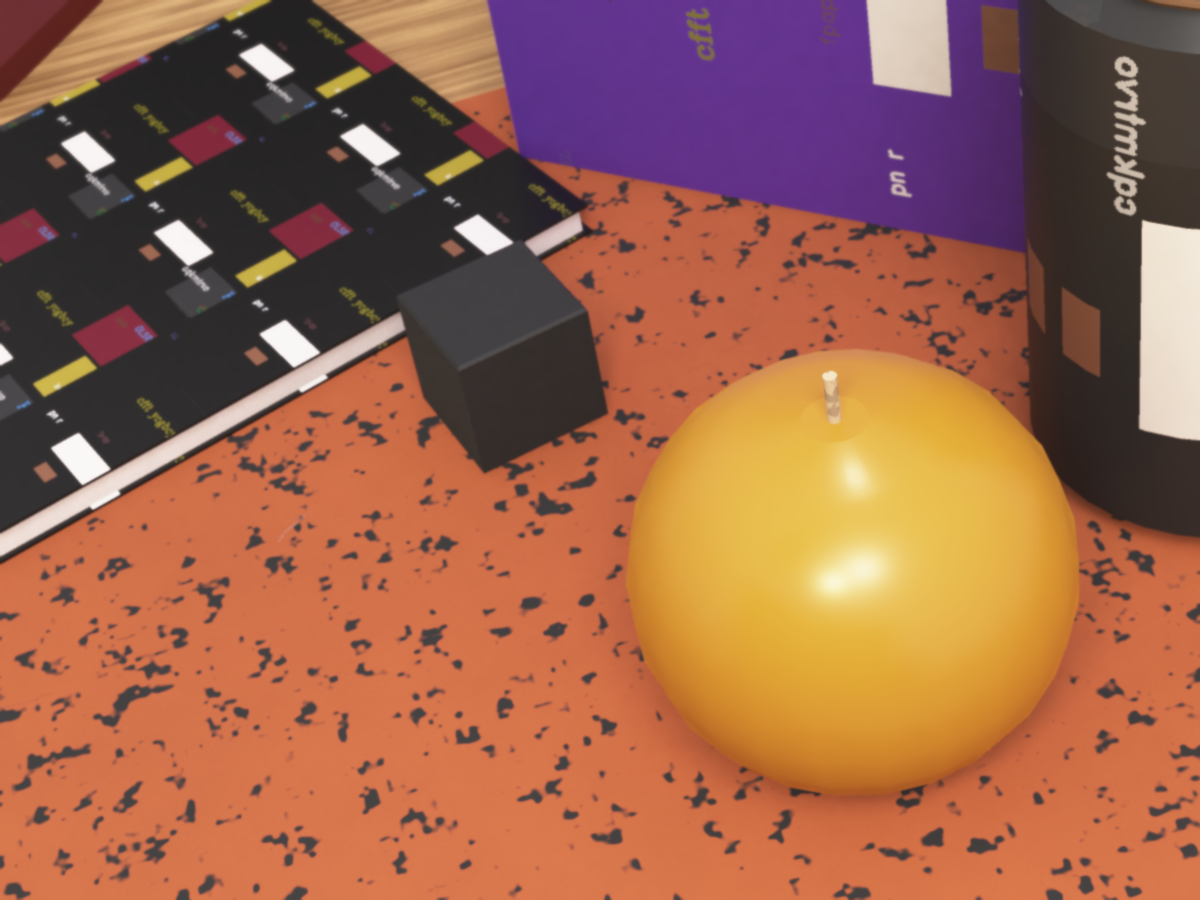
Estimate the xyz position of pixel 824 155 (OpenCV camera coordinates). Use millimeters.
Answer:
(55, -72, 561)

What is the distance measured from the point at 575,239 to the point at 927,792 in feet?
0.645

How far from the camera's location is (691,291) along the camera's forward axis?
22.08 inches

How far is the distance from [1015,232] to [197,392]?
19.8 cm

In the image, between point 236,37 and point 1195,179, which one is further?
point 236,37

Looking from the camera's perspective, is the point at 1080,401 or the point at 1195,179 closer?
the point at 1195,179

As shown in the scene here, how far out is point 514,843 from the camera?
1.465ft

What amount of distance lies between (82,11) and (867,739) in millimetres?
403

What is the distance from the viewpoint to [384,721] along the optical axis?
1.556 ft

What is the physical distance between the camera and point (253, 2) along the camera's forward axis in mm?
673

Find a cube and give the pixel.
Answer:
(503,355)

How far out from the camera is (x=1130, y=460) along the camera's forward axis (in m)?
0.464

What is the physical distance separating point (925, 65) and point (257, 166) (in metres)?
0.186

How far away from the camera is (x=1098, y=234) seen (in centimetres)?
43.1

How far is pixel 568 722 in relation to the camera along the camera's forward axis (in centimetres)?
46.7

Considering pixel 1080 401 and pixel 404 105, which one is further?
pixel 404 105

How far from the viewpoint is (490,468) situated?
1.717ft

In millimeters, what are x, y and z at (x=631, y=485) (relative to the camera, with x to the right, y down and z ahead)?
(7, 8, 514)
